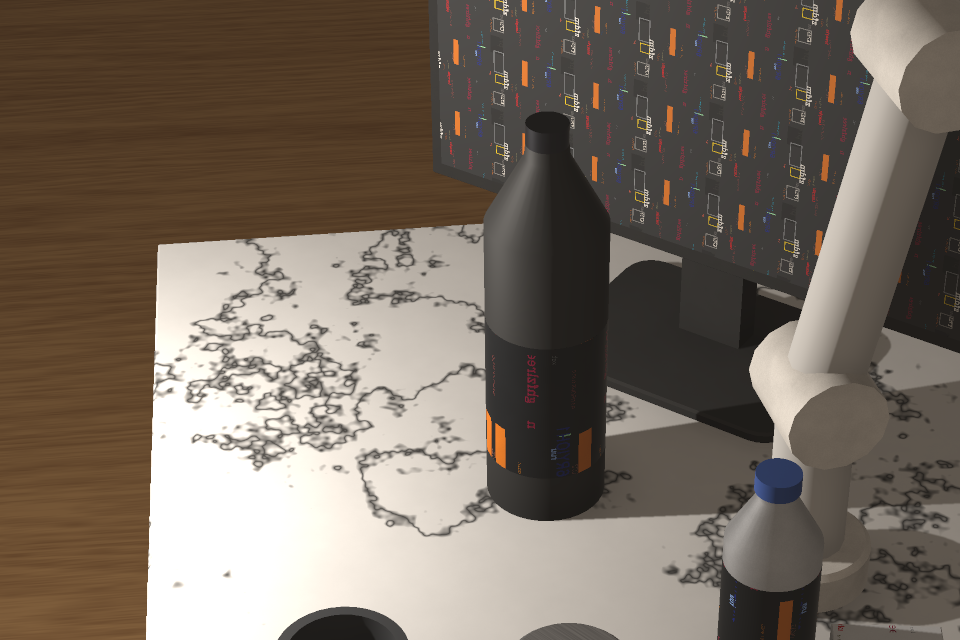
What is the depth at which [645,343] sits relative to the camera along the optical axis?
1.824m

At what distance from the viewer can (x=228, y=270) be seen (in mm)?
1937

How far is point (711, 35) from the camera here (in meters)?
1.666

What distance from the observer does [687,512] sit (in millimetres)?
1666

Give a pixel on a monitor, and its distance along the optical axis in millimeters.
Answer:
(691, 169), 1739 millimeters

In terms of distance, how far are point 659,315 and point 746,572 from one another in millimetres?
451

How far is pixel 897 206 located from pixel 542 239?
0.247 m

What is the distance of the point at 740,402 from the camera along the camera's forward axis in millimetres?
1758

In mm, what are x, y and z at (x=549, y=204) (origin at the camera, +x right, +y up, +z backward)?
(47, 78, -1522)

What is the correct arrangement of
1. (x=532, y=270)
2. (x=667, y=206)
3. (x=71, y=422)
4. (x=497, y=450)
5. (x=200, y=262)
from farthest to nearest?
(x=71, y=422) → (x=200, y=262) → (x=667, y=206) → (x=497, y=450) → (x=532, y=270)

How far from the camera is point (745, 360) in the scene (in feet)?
5.916

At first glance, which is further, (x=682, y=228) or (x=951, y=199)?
(x=682, y=228)

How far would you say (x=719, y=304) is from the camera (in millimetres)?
1804

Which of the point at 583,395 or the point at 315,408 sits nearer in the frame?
the point at 583,395

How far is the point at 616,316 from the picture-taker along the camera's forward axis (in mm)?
1856

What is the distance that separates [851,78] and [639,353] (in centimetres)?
31.3

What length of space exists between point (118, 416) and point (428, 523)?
117.8 cm

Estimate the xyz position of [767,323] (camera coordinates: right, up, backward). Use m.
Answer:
(0.234, -0.003, -1.845)
